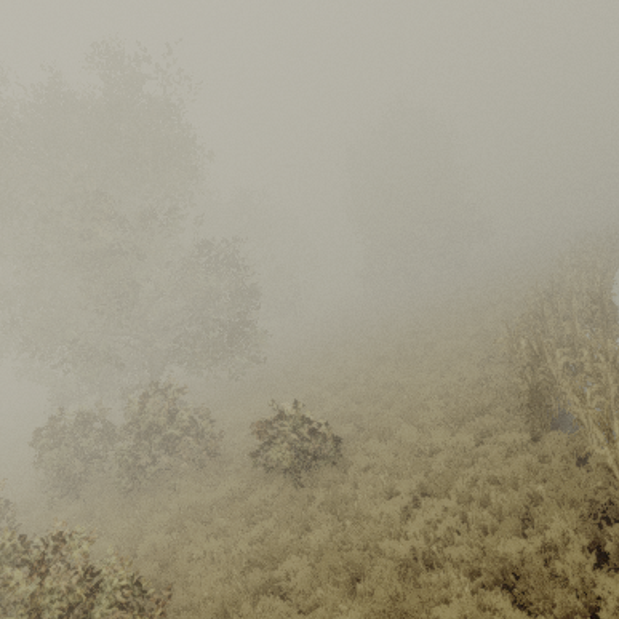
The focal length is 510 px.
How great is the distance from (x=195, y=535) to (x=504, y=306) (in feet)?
63.4

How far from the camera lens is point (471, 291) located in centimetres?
3390

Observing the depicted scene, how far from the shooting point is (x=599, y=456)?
8938mm

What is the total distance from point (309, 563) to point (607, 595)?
4956 mm

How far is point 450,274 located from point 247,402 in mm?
34848

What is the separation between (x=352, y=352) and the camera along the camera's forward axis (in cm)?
2672

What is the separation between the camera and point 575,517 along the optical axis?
743 centimetres

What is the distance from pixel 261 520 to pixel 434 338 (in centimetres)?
1376

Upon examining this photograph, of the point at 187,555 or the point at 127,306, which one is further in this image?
the point at 127,306

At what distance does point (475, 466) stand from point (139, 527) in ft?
25.8

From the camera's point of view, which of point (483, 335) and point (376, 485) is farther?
point (483, 335)

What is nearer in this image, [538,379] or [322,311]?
[538,379]

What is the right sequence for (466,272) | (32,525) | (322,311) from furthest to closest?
(322,311) > (466,272) > (32,525)

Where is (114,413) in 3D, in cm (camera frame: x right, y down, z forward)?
(-1120, 598, 3065)

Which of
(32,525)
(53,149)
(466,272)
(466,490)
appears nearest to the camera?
(466,490)

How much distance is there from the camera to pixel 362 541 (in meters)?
9.47

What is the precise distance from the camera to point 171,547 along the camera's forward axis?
35.7ft

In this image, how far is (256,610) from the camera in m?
8.04

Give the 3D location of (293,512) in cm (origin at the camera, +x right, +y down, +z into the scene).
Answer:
(-30, 427, 1101)

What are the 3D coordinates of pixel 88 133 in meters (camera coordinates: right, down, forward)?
(-10.12, -8.16, 23.97)
